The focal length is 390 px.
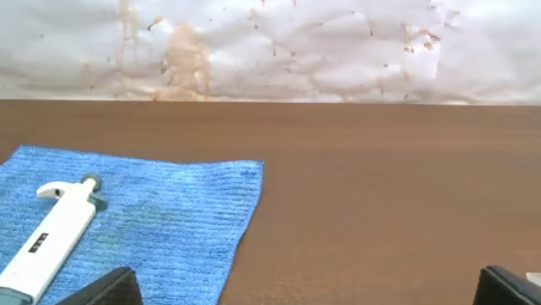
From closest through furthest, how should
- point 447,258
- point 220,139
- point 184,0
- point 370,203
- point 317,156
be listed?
point 447,258, point 370,203, point 317,156, point 220,139, point 184,0

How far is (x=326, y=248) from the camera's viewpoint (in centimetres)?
33.7

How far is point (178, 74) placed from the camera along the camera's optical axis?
591 millimetres

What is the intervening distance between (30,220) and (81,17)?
31.8 centimetres

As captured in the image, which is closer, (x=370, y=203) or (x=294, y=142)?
(x=370, y=203)

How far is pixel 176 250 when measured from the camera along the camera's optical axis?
0.33 meters

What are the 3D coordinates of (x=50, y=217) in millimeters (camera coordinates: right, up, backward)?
(-180, -53, -331)

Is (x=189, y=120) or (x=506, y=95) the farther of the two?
(x=506, y=95)

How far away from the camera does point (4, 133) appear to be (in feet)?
1.67

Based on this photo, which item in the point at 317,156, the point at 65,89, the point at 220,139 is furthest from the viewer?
the point at 65,89

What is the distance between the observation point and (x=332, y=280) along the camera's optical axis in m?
0.31

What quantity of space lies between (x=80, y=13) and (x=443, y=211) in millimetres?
532

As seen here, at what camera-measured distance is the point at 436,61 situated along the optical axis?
22.83 inches

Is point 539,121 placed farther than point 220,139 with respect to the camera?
Yes

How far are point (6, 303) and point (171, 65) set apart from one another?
392mm

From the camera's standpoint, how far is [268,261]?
32.5 cm

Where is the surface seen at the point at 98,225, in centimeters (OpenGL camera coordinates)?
(-15.2, -6.5, -35.6)

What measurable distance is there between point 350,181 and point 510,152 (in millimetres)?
231

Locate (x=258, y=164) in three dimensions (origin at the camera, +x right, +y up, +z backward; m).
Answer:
(-0.012, -0.013, -0.430)

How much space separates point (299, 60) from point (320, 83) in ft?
0.16

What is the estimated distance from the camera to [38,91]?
0.60 m

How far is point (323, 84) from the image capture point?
597 millimetres

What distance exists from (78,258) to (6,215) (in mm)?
98
